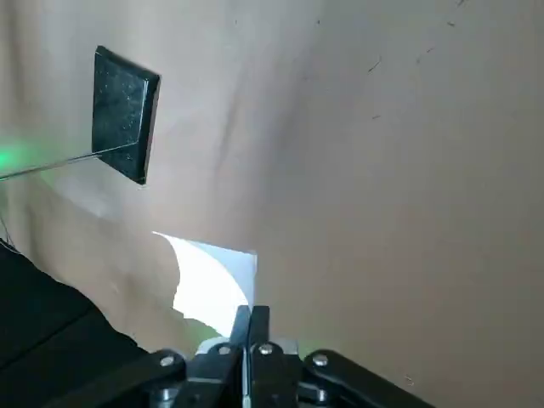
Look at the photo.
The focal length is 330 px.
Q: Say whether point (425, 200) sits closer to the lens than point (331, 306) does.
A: Yep
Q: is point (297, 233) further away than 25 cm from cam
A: Yep
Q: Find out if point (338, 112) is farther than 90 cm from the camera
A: Nope
